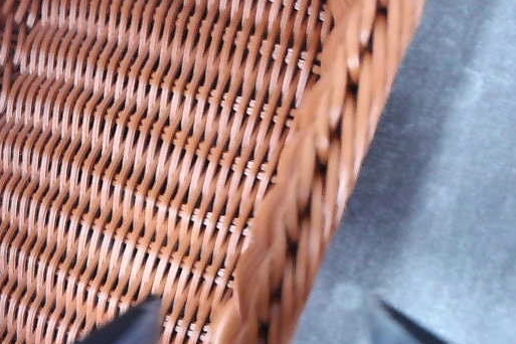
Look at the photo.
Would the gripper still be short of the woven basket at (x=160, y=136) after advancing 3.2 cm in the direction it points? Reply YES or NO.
YES
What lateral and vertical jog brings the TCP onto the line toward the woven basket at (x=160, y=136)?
4.6 cm to the left, then 3.6 cm up
